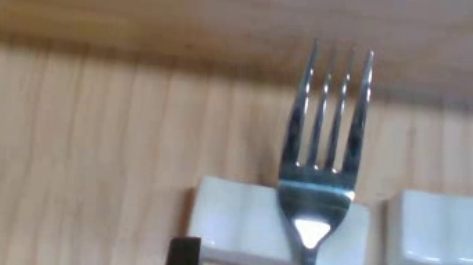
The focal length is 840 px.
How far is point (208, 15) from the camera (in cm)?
36.0
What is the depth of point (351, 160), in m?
0.358
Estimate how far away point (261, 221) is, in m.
0.352
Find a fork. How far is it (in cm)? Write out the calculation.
Position in the image: (316, 194)
Edge pixels: (280, 200), (345, 212)
Apparent size = sqrt((345 - 280)**2 + (212 - 200)**2) = 66 px
Physical size ~ 2.8 cm
Distance = focal length * physical size / apparent size = 840 * 2.8 / 66 = 35.6 cm
